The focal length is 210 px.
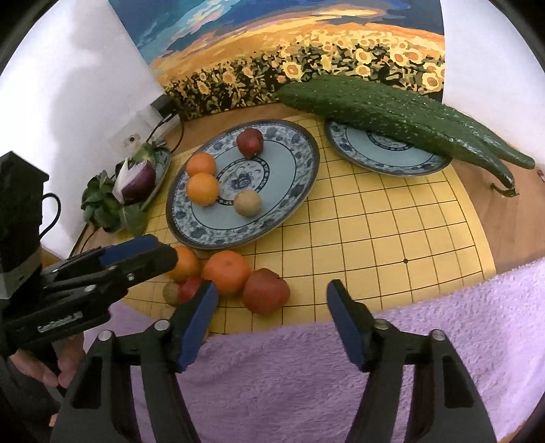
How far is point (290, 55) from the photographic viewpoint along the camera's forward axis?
0.215m

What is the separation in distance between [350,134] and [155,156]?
0.319 metres

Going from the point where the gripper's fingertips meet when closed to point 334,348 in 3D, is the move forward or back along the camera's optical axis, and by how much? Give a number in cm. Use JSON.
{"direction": "back", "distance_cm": 1.7}

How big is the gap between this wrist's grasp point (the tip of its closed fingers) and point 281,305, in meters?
0.016

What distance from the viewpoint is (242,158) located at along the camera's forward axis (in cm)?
23.4

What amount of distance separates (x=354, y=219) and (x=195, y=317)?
0.135m

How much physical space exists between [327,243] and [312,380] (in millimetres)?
101

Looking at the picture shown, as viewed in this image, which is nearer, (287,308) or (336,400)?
(336,400)

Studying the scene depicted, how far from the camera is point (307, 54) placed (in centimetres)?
20.6

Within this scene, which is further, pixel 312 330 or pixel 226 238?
pixel 226 238

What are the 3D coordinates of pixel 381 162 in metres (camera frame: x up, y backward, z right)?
(0.062, -0.171, 0.102)

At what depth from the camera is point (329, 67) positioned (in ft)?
0.705

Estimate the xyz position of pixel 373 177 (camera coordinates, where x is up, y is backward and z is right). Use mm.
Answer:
(47, -172, 92)

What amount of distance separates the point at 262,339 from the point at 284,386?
3.7cm

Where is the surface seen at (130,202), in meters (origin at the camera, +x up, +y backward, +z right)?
(0.036, -0.241, -0.198)

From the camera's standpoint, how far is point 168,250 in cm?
13.2

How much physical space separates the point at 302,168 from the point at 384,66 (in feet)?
0.626

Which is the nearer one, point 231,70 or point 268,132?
point 268,132

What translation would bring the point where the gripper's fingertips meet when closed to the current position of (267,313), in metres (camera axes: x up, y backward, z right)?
(-0.020, -0.002, -0.005)

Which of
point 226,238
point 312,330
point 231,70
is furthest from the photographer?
point 231,70

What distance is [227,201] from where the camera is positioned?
0.678ft

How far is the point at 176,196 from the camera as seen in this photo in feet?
0.747

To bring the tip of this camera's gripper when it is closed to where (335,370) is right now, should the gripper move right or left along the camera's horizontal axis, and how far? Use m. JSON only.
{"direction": "right", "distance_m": 0.038}

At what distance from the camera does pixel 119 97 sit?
27.6 cm

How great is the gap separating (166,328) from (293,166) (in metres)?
0.177

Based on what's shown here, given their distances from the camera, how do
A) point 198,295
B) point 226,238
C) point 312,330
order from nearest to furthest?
point 198,295 → point 312,330 → point 226,238

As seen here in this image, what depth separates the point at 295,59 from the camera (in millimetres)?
218
